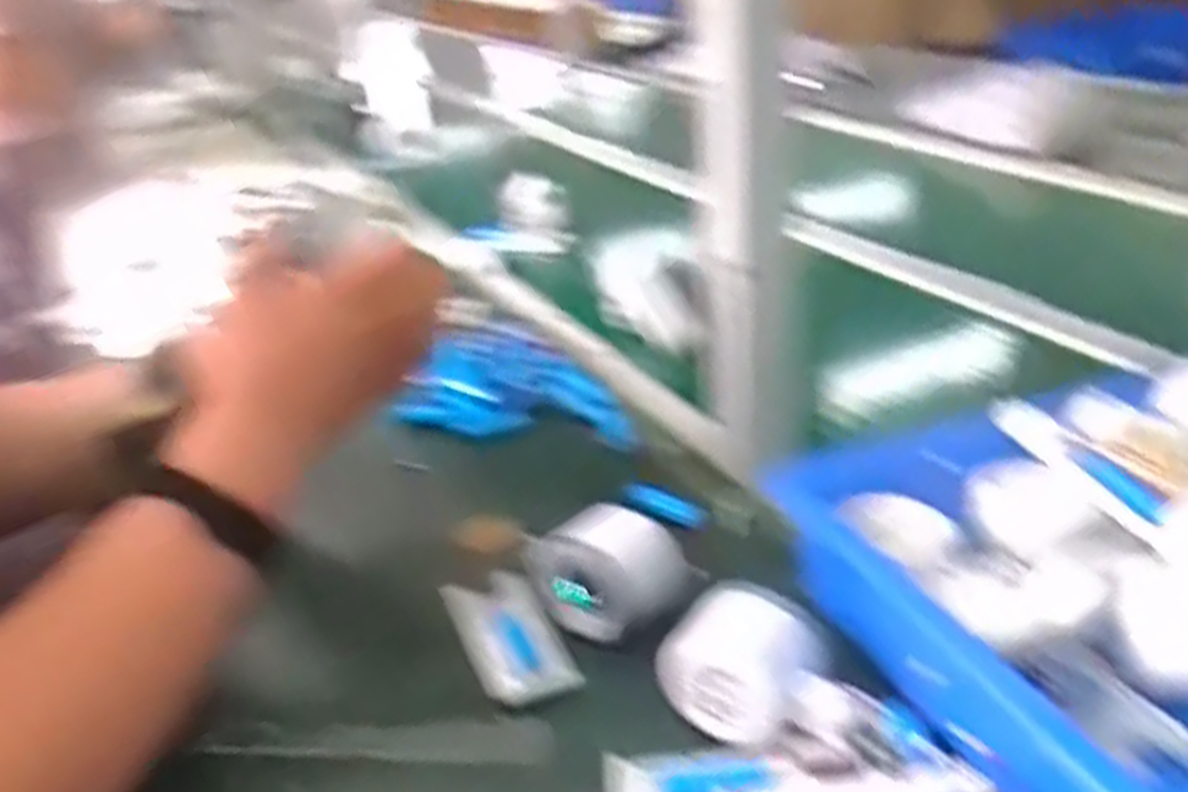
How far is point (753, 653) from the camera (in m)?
0.506
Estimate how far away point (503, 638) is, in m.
0.599
